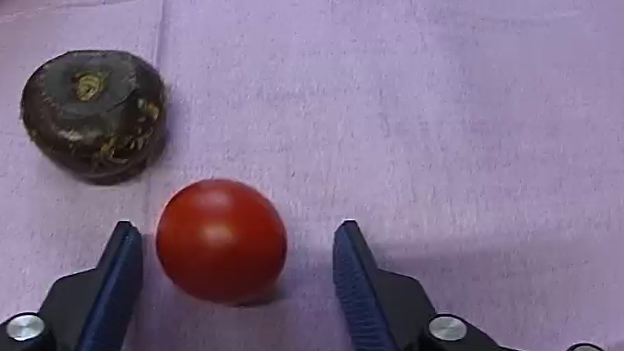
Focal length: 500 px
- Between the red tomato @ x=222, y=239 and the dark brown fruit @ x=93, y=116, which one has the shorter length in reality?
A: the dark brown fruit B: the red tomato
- B
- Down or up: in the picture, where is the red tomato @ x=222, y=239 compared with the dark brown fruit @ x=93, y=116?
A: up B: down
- B
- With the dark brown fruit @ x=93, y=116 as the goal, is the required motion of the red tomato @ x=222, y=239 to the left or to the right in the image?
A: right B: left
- B
